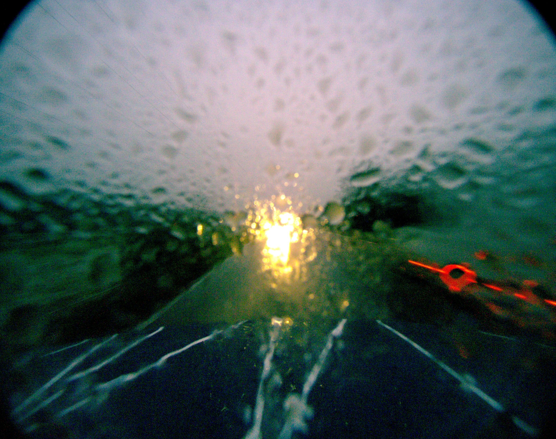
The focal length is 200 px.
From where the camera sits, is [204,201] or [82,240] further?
[82,240]

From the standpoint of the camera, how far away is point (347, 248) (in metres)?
10.5

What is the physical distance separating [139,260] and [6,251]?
1916 inches

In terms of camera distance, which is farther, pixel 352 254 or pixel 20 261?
pixel 20 261

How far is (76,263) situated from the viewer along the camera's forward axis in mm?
23902

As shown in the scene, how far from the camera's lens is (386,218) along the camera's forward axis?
19477 mm

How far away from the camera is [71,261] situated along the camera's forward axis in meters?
25.1

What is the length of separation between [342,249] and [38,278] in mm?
26406

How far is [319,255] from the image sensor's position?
29.3 ft

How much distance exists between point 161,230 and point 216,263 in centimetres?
435

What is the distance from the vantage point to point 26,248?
1459 inches

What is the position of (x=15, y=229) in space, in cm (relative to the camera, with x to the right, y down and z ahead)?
(-10140, 292, 7520)

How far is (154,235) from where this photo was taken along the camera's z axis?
31.9 ft

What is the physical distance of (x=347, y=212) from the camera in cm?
3718

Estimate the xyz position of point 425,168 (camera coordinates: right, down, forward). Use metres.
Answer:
(16.36, -5.93, 21.76)

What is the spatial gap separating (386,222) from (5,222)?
12186cm

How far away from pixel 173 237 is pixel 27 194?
112m

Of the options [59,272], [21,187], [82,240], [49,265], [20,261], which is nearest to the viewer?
[59,272]

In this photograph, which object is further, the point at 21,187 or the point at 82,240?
the point at 21,187

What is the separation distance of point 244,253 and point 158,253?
4.25 metres

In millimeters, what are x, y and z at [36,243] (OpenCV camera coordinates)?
(-52719, 4805, 42380)

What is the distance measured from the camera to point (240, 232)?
2870 inches

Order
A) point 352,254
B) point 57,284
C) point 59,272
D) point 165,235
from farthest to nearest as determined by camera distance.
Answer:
point 59,272 > point 57,284 > point 165,235 > point 352,254
